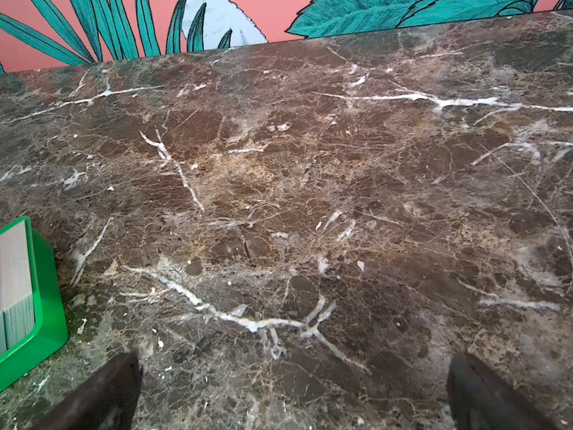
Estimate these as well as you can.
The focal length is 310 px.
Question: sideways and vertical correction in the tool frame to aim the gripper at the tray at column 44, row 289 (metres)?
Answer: 0.200 metres left and 0.092 metres down

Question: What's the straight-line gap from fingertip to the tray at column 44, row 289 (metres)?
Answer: 0.257 metres

